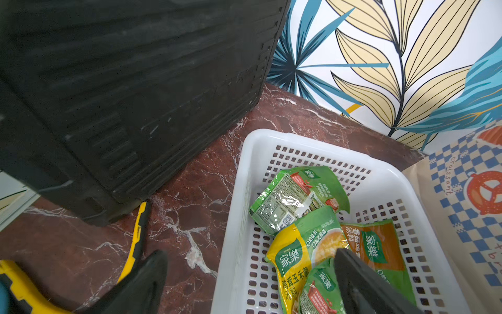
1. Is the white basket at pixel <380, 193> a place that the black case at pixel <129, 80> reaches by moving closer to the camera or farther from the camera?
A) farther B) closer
A)
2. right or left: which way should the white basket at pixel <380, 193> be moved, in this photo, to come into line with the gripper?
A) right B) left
B)
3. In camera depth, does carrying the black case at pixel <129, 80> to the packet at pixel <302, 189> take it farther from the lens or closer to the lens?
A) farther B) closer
A)
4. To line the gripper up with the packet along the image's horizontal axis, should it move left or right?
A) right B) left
A)
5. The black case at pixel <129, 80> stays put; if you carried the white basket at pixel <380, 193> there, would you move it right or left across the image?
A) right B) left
B)
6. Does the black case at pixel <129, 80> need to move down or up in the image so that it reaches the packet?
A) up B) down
B)
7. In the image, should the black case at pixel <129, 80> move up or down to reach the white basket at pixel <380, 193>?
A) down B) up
A)
